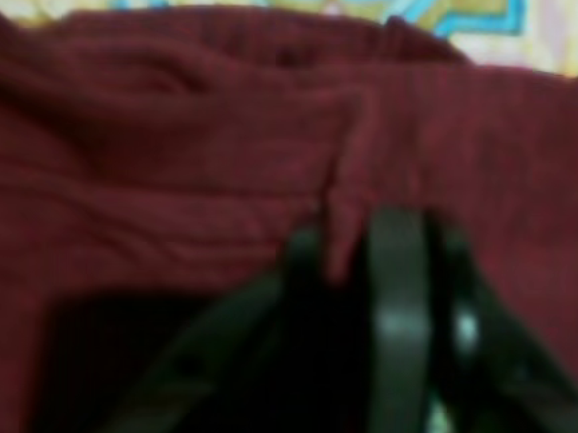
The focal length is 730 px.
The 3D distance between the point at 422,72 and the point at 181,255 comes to 63 millimeters.
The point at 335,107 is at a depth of 150 millimeters.
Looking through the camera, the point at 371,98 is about 151 millimeters away.
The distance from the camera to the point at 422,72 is 155 millimeters.
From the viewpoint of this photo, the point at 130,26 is 162 millimeters away.
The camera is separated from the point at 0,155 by 151 millimeters.
